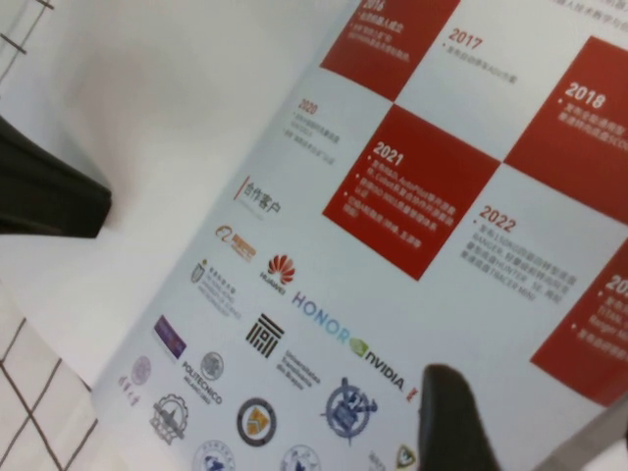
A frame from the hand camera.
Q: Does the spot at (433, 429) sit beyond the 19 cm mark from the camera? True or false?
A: False.
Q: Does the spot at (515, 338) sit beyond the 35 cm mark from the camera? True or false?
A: False.
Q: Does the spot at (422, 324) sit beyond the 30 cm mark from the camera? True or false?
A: False.
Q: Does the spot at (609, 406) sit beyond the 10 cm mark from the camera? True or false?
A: True.
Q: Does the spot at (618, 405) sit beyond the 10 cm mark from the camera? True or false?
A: True.
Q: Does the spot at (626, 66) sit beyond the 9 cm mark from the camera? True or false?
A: True.
